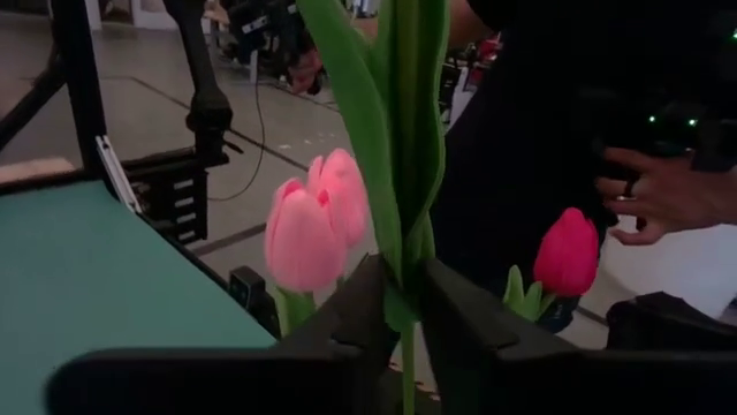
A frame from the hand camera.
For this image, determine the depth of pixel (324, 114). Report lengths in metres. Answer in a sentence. The distance from the camera to pixel (324, 114) is 4.740 metres.
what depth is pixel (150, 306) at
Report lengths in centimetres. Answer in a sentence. The depth of pixel (150, 306) is 48.6 centimetres.
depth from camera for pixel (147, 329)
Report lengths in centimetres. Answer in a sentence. Pixel (147, 329) is at a depth of 45.7 centimetres.
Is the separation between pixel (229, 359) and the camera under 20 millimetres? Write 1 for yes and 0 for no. 0
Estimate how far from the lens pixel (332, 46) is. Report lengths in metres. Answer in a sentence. Pixel (332, 46) lies at roughly 0.088 metres from the camera.
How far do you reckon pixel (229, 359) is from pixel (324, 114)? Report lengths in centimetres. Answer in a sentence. The distance of pixel (229, 359) from pixel (324, 114) is about 489.9 centimetres.
